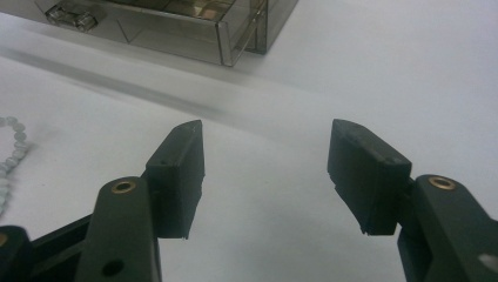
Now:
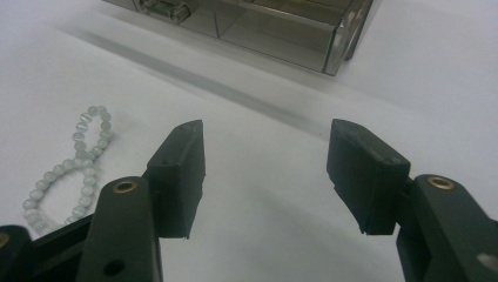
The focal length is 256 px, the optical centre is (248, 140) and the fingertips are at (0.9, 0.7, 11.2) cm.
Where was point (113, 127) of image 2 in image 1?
[29, 137]
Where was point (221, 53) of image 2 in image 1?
[145, 59]
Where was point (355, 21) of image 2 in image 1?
[257, 17]
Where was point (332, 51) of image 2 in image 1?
[222, 44]
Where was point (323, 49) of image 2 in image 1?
[215, 43]
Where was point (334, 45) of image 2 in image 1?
[221, 38]
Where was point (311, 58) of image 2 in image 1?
[213, 53]
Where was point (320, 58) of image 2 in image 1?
[216, 52]
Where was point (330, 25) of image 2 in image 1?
[210, 20]
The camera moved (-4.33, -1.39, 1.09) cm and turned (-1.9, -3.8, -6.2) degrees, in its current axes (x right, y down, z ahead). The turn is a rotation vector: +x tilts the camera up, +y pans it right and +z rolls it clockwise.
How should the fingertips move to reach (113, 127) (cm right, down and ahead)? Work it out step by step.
Match in image 1: (29, 137)
Lens distortion: small
With the camera's turn undone = (29, 137) rotated by (1.9, 3.8, 6.2) degrees = (58, 107)
Disparity in x = 58 - 113 = -55 px
Pixels from centre = 58 - 248 = -190 px
Depth = (focal length · move right - pixels from centre · move ahead) / disparity = (256 · (-4.33) - (-190) · 1.09) / (-55) = (-1108.48 - (-207.1)) / (-55) = -901.38 / (-55) = 16.4 cm
Right of the camera = (x - centre x) · depth / focal length = (113 - 248) · 16.4 / 256 = -8.6 cm
Down from the camera = (y - centre y) · depth / focal length = (127 - 140) · 16.4 / 256 = -0.8 cm
From the fingertips = (right, down, depth) - fingertips = (-8.6, -0.8, 16.4) - (0.9, 0.7, 11.2) = (-9.5, -1.5, 5.2) cm
Would closing now pinch that exact spot? no
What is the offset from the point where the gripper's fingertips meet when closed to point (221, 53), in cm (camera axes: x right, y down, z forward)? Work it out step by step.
Match in image 1: (145, 59)
Lens distortion: small
With the camera's turn undone = (145, 59) rotated by (1.9, 3.8, 6.2) degrees = (173, 42)
Disparity in x = 173 - 221 = -48 px
Pixels from centre = 173 - 248 = -75 px
Depth = (focal length · move right - pixels from centre · move ahead) / disparity = (256 · (-4.33) - (-75) · 1.09) / (-48) = (-1108.48 - (-81.75)) / (-48) = -1026.73 / (-48) = 21.4 cm
Right of the camera = (x - centre x) · depth / focal length = (221 - 248) · 21.4 / 256 = -2.3 cm
Down from the camera = (y - centre y) · depth / focal length = (53 - 140) · 21.4 / 256 = -7.3 cm
From the fingertips = (right, down, depth) - fingertips = (-2.3, -7.3, 21.4) - (0.9, 0.7, 11.2) = (-3.2, -8.0, 10.2) cm
Would closing now pinch that exact spot? no
